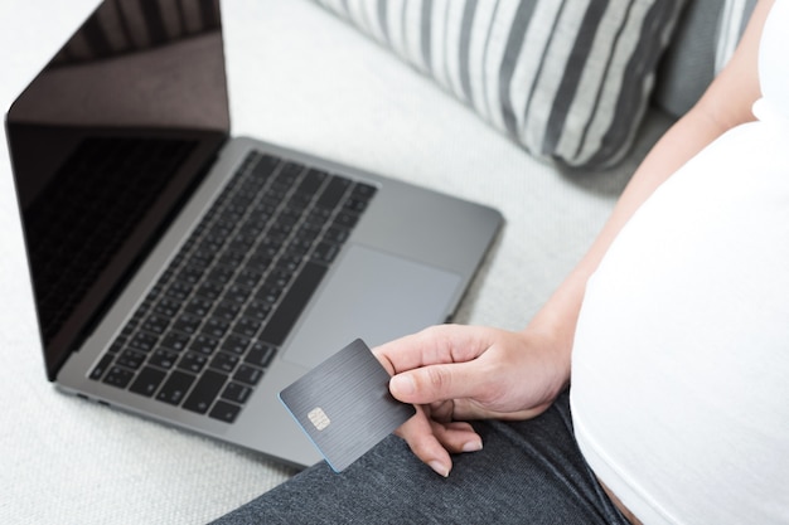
**How far does the camera sit from the dark gray credit card near 345,404?**
The dark gray credit card near 345,404 sits 0.913m from the camera.

**The laptop keyboard near 236,288 is how far from the camera?**
The camera sees the laptop keyboard near 236,288 at a depth of 1.127m.

**If you stretched a string from the laptop keyboard near 236,288 straight to the laptop trackpad near 372,304, how long would it be?**
distance from the laptop keyboard near 236,288 to the laptop trackpad near 372,304 is roughly 0.098m

**what is distance of the laptop trackpad near 372,304 to the camera**
The distance from the camera to the laptop trackpad near 372,304 is 1.118m.

**How far back from the lens is the point at 73,423?**
The point at 73,423 lies at roughly 1.060m from the camera.

**Where along the depth axis is the point at 469,307, counting from the camera?**
The point at 469,307 lies at roughly 1.138m from the camera.

**distance from camera to the point at 382,322?**
The point at 382,322 appears at a camera distance of 1.104m.

